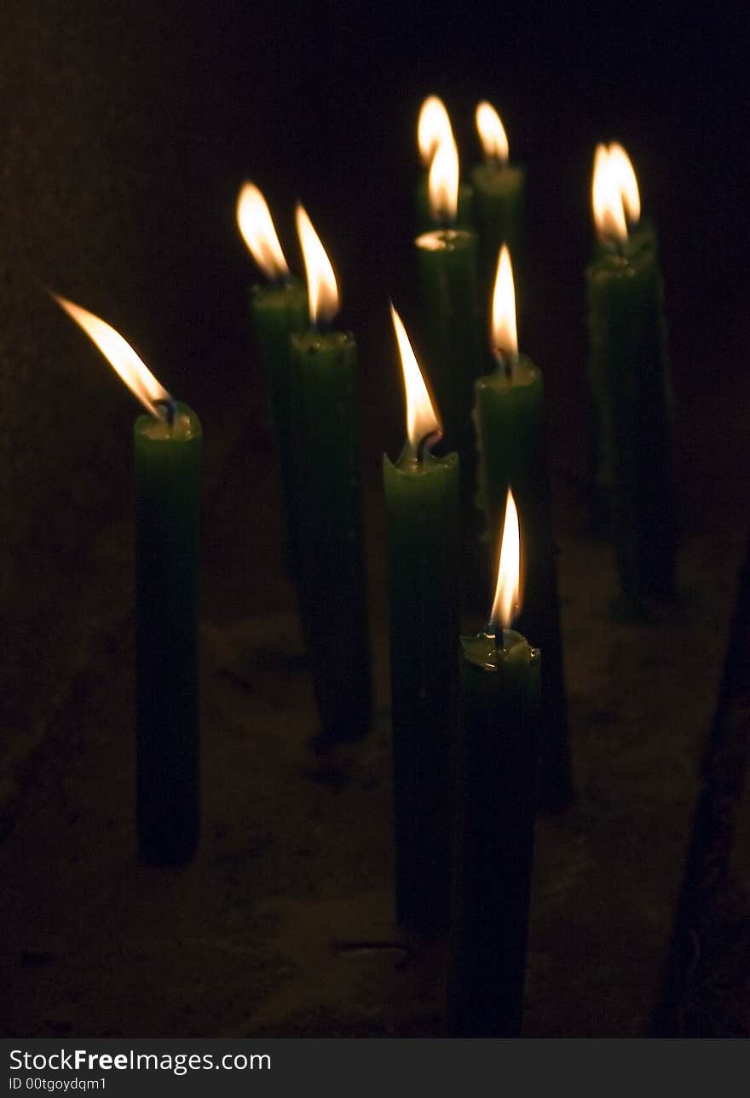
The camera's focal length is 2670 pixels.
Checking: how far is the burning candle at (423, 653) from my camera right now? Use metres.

Seen from the camera, the burning candle at (423, 653) lies at a depth of 0.751 metres.

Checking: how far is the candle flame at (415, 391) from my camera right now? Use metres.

Seen from the camera, the candle flame at (415, 391) lies at a depth of 0.750 metres.

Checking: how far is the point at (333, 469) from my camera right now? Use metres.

Seen from the camera, the point at (333, 469) lies at a depth of 0.819 metres.

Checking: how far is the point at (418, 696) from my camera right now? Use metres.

Seen from the camera, the point at (418, 696) lies at a depth of 0.756 metres.

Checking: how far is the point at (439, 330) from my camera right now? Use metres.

Seen from the camera, the point at (439, 330) lies at a depth of 0.894 metres.

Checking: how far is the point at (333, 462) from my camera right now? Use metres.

Seen from the camera, the point at (333, 462) lies at a depth of 0.818 metres.

